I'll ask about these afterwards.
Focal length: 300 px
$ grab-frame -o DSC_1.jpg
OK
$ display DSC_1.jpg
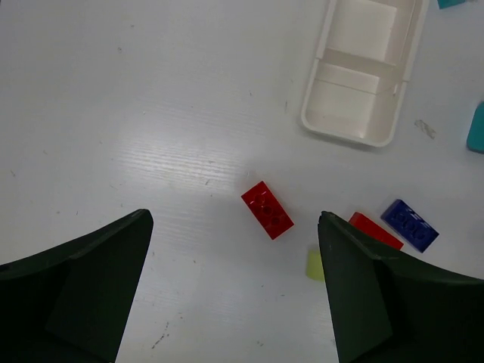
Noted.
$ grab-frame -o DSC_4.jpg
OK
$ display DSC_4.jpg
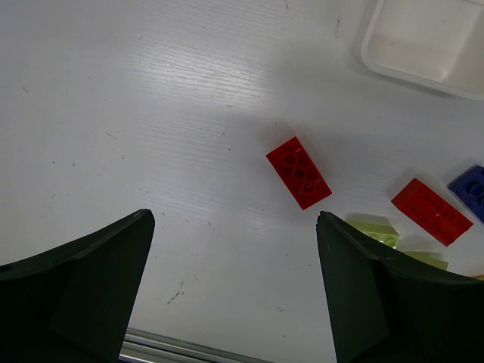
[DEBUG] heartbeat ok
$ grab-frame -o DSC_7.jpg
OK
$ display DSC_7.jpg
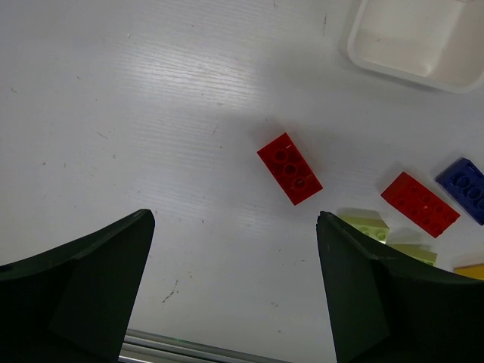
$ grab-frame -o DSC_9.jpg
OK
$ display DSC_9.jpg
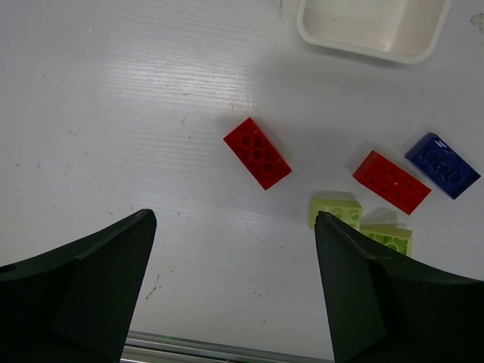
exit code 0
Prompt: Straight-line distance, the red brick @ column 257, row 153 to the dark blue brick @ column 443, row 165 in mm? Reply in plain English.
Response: About 175 mm, straight-line.

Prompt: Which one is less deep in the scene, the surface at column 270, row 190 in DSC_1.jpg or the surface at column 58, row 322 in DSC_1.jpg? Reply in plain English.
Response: That's the surface at column 58, row 322 in DSC_1.jpg.

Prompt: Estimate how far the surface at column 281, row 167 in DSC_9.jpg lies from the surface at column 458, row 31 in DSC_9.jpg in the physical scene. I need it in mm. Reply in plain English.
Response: Somewhere around 189 mm.

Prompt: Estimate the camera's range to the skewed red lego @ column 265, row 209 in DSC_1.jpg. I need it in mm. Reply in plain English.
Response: 346 mm, roughly.

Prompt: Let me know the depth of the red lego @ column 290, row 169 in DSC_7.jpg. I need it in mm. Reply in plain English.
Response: 273 mm or so.

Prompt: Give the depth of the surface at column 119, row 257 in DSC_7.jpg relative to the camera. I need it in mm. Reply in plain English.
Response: Maybe 114 mm.

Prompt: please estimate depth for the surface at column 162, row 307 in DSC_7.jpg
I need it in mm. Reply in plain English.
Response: That's 362 mm.

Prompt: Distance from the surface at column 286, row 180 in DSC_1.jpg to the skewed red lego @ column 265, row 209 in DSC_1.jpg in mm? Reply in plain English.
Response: Best guess: 47 mm.

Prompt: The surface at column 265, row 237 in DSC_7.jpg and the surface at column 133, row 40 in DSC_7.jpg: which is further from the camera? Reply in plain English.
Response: Probably the surface at column 265, row 237 in DSC_7.jpg.

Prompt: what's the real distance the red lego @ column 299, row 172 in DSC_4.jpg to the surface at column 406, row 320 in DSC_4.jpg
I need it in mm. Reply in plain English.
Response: About 214 mm, straight-line.

